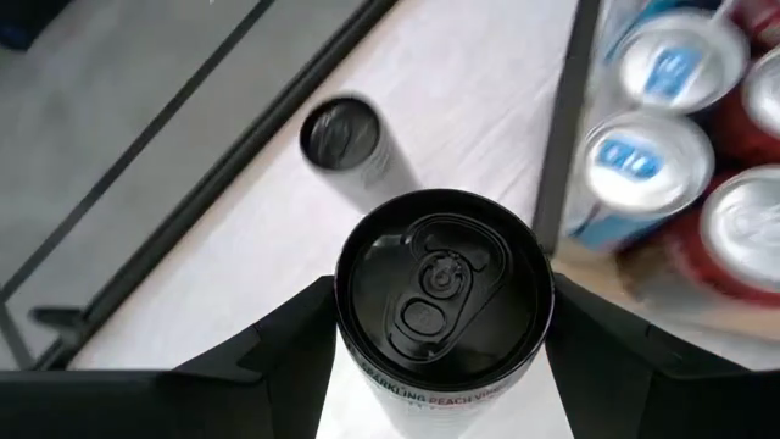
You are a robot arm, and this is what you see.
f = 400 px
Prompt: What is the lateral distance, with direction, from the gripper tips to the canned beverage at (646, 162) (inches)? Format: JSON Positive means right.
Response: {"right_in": 4.0}

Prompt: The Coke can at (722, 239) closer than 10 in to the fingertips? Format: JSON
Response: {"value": true}

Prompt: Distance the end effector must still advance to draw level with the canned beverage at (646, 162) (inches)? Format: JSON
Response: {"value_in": 2.9}

